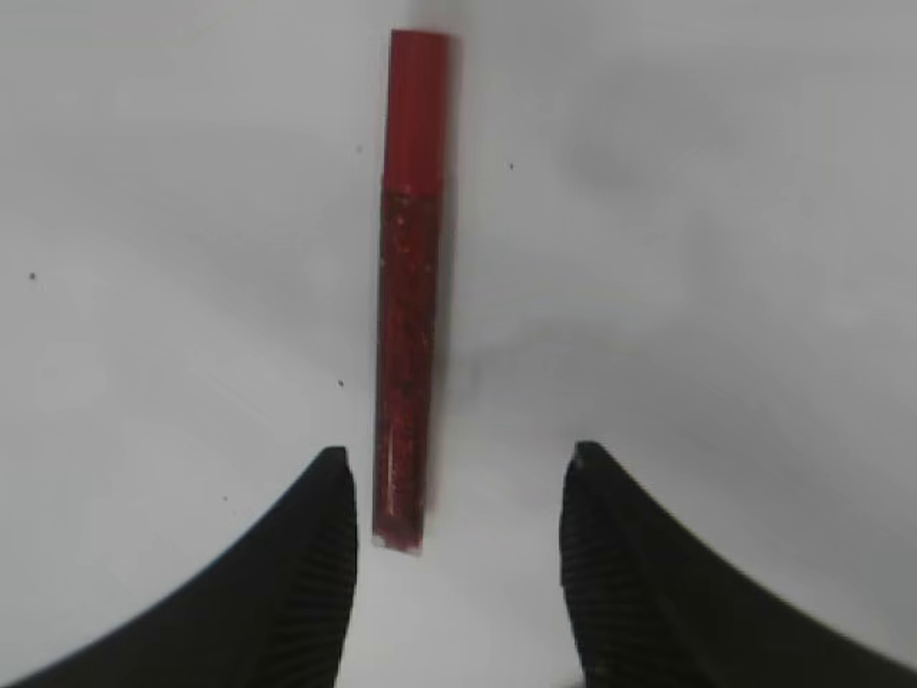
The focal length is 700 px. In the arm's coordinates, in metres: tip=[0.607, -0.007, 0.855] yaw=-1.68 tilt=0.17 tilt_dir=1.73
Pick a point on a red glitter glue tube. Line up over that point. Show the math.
Red glitter glue tube: at (404, 287)
Going straight down, the gripper lands at: (489, 307)
Error right in the image ≈ -0.019 m
Error up in the image ≈ 0.010 m
Image right, in the arm's axes = (cos(yaw), sin(yaw)) = (cos(-1.68), sin(-1.68)) = (-0.109, -0.994)
Image up, in the arm's axes = (-sin(yaw), cos(yaw)) = (0.994, -0.109)
Move = error right × image right + error up × image up = -0.019 × (-0.109, -0.994) + 0.010 × (0.994, -0.109) = (0.012, 0.018) m
Target = tip + move = (0.607, -0.007) + (0.012, 0.018) = (0.619, 0.011) m
Length of the move = √(0.012² + 0.018²) = 0.022 m
Lined up already (within 0.02 m)? 0.022 ≥ 0.02, so no
